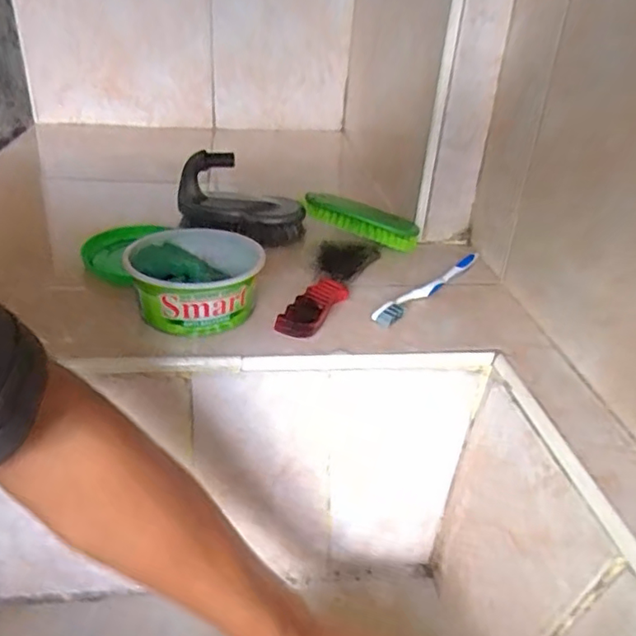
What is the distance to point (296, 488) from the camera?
0.466 metres

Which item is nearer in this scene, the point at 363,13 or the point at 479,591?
the point at 479,591

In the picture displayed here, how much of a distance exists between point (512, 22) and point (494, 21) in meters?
0.017

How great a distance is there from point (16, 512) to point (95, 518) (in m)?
0.190

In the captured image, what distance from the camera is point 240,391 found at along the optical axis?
1.475 ft

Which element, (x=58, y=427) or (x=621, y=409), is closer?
(x=58, y=427)

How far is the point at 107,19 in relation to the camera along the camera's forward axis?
101.0 cm

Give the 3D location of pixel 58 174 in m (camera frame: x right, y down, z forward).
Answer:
(-0.485, -0.269, 1.093)

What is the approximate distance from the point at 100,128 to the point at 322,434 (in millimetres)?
843

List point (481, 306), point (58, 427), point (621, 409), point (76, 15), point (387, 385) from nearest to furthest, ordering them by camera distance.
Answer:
point (58, 427)
point (621, 409)
point (387, 385)
point (481, 306)
point (76, 15)

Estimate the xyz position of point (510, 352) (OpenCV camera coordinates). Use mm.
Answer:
(156, 28, 481)

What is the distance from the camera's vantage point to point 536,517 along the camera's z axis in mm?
388

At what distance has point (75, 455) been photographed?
0.281m

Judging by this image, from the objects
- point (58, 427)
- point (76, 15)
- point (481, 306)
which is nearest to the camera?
point (58, 427)

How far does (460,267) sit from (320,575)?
31.7 cm

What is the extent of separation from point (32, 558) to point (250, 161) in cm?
82.1

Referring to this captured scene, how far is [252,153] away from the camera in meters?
1.105

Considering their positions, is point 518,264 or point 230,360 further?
point 518,264

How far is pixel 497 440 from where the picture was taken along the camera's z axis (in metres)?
0.444

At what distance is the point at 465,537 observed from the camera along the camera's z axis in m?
0.456

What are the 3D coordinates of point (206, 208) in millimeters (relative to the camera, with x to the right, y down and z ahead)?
(-121, -118, 634)

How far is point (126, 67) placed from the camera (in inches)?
41.35

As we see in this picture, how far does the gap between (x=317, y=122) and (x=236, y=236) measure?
0.672 metres
